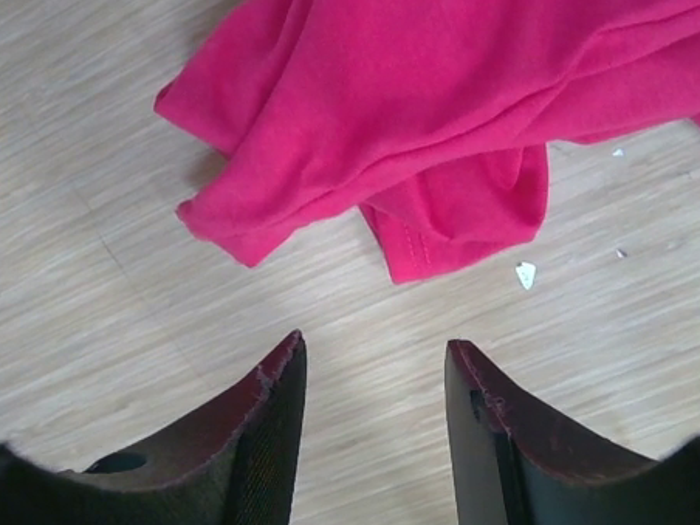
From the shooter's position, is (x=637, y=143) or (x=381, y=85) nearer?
(x=381, y=85)

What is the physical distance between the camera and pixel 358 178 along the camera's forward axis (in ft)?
0.687

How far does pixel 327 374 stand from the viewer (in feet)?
1.078

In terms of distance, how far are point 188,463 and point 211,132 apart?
14.8 cm

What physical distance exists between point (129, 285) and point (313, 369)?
0.102 metres

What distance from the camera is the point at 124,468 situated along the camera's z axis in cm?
7.2

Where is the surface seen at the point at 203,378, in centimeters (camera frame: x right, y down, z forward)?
(-7.7, 6.2, 32.8)

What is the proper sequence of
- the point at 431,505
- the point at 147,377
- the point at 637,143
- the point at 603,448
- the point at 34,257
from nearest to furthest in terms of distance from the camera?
1. the point at 603,448
2. the point at 637,143
3. the point at 34,257
4. the point at 147,377
5. the point at 431,505

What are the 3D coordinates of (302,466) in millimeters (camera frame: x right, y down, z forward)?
(-29, 126, 374)

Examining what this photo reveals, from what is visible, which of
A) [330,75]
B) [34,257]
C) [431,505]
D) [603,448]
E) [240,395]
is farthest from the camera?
[431,505]

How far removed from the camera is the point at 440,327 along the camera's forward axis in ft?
1.021

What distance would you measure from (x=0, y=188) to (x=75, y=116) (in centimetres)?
4.9

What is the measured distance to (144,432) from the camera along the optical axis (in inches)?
13.87

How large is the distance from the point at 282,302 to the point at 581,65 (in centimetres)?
17.4

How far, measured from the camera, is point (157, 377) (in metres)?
0.327

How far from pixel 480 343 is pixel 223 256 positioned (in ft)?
0.455

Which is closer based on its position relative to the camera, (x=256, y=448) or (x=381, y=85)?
(x=256, y=448)

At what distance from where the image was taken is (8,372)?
323 mm

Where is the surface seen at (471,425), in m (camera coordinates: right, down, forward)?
(0.020, 0.027, 0.100)

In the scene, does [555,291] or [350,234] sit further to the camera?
[555,291]

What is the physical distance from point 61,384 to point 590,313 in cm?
28.0

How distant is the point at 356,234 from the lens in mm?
277

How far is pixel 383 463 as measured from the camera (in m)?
0.374
